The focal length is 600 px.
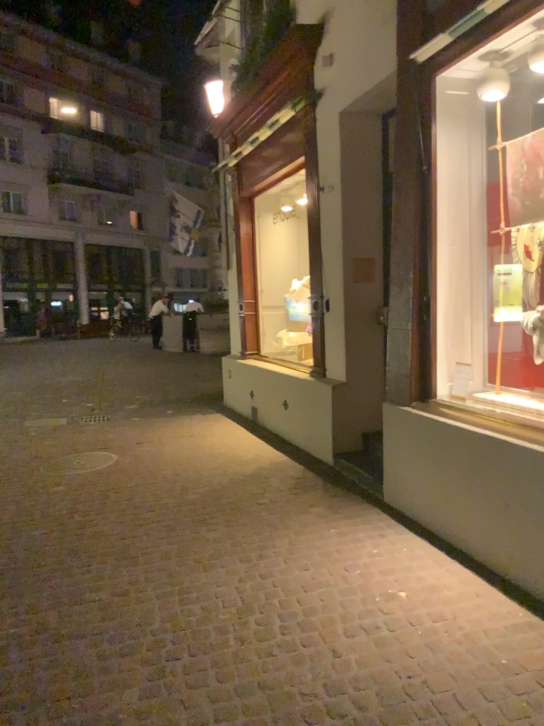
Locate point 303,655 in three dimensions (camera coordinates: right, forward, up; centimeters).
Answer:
(13, 246, -123)

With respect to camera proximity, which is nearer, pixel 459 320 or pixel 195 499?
pixel 459 320

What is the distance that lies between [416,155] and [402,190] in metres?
0.22

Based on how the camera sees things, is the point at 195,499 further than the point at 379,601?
Yes

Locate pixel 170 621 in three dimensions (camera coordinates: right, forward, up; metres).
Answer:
(-0.47, 2.79, -1.24)

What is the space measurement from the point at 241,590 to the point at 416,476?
1.37m

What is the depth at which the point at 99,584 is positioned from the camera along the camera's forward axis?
3.20 metres

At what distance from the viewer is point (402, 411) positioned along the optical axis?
151 inches

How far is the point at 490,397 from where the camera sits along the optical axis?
3.57m

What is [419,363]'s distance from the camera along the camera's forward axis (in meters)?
3.91

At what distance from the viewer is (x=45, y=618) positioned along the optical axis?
2.90 metres

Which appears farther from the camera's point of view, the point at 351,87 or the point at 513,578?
the point at 351,87

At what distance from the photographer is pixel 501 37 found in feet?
9.80

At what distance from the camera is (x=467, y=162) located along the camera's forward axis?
3715 millimetres

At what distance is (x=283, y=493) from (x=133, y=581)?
1.51m

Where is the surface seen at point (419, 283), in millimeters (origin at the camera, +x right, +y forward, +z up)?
(951, 3832, 457)

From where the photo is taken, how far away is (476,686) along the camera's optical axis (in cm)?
220

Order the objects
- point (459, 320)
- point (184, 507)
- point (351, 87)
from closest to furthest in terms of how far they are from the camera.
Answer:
point (459, 320) → point (184, 507) → point (351, 87)

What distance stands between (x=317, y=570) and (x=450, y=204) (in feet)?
7.67

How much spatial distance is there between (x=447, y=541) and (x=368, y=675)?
1.31 metres

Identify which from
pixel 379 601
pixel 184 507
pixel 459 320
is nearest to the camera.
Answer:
pixel 379 601

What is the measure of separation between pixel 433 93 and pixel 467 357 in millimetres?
1642

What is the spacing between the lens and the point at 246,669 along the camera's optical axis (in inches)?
94.6
